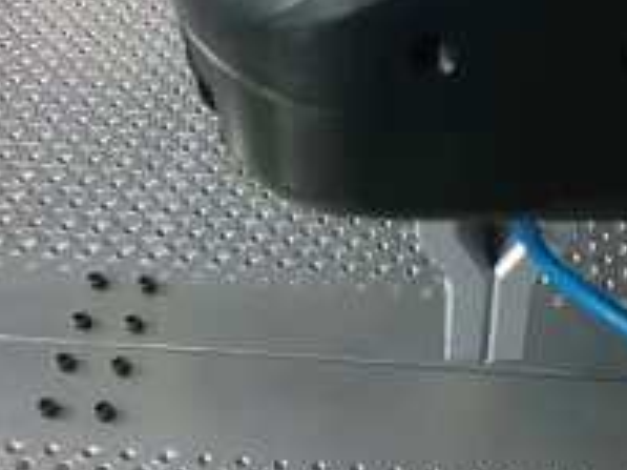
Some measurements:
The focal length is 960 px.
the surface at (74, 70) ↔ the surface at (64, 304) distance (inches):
8.9
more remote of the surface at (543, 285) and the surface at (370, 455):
surface at (543, 285)
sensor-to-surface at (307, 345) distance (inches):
21.6
